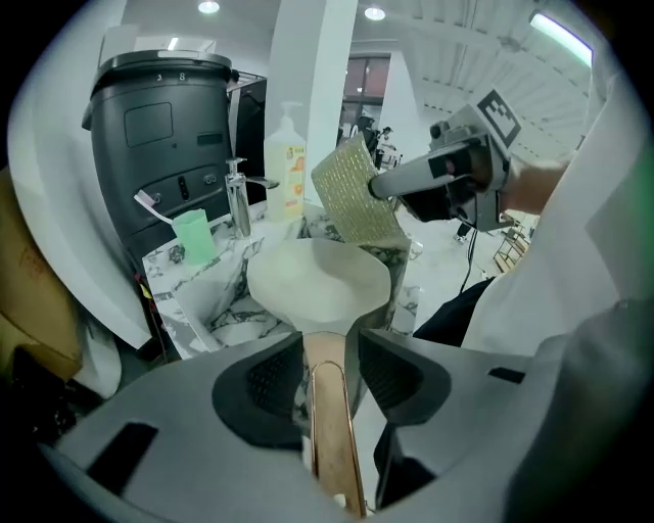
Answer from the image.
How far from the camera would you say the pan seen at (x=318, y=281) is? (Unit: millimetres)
427

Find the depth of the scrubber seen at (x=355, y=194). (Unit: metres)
0.163

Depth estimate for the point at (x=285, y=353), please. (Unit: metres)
0.087

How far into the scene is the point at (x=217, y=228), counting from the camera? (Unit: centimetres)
31.8

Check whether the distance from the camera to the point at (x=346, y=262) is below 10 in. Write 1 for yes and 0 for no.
0

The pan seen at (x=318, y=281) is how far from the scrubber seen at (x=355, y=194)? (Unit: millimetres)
302

